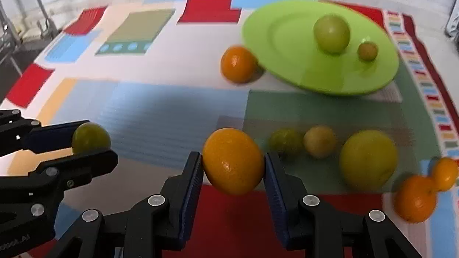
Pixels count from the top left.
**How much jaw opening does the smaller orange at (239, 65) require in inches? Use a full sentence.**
To grasp the smaller orange at (239, 65), the gripper must open about 1.5 in.

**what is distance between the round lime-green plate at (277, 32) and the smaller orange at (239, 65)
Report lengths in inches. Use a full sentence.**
As the crow flies, the round lime-green plate at (277, 32) to the smaller orange at (239, 65) is 4.6 in.

